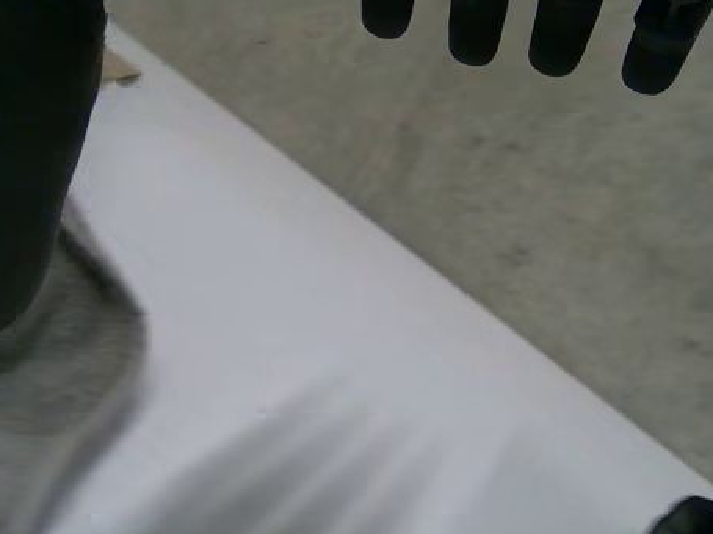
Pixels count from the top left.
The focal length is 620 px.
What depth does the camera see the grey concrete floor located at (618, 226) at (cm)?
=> 64.9 centimeters.
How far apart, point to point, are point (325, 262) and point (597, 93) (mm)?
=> 335 millimeters.
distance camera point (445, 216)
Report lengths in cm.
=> 73.0 centimeters.
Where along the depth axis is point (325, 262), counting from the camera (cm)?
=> 58.1 centimeters.
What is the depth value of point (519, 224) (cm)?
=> 69.5 centimeters.
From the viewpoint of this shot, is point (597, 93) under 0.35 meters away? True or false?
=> False.
